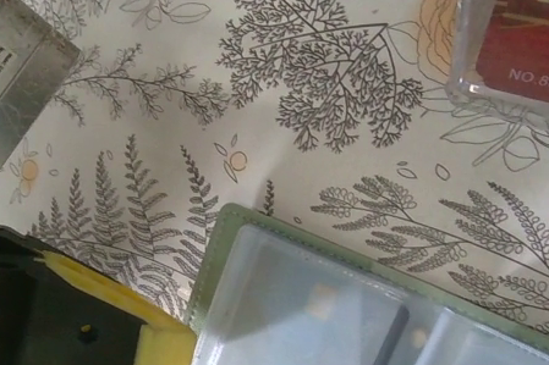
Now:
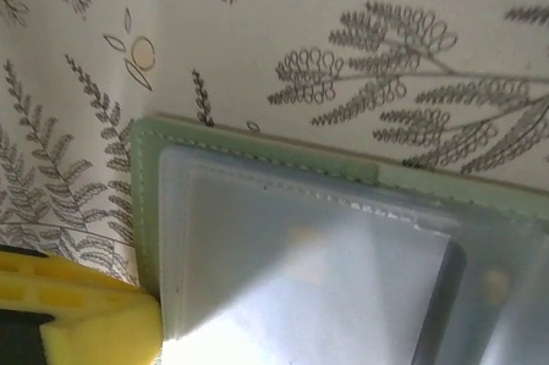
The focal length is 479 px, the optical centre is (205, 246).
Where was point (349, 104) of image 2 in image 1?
[356, 222]
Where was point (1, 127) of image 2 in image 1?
[107, 174]
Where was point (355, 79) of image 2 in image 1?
[362, 210]
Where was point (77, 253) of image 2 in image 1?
[138, 273]
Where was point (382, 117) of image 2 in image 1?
[372, 233]
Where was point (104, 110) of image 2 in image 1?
[198, 185]
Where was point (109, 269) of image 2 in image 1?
[162, 289]
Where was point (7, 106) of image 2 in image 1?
[119, 162]
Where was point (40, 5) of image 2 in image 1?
[174, 111]
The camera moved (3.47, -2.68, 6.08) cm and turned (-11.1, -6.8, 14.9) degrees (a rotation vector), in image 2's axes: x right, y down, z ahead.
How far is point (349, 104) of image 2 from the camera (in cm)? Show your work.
Same point in image 1: (356, 222)
Lens distortion: small
Corrected for the turn = (356, 222) rotated by (11.1, 6.8, -14.9) degrees = (403, 75)
Shift in x = 403 - 349 = 54 px
Pixels from centre = 403 - 205 = 198 px
Depth = (focal length * move right - pixels from centre * move ahead) / shift = (479 * 3.47 - 198 * 6.08) / 54 = (1662.13 - 1203.84) / 54 = 458.29 / 54 = 8.5 cm
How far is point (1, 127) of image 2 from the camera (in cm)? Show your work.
Same point in image 1: (107, 174)
Lens distortion: small
Corrected for the turn = (107, 174) rotated by (11.1, 6.8, -14.9) degrees = (134, 100)
Shift in x = 134 - 1 = 133 px
Pixels from centre = 134 - 205 = -71 px
Depth = (focal length * move right - pixels from centre * move ahead) / shift = (479 * 3.47 - (-71) * 6.08) / 133 = (1662.13 - (-431.68)) / 133 = 2093.81 / 133 = 15.7 cm
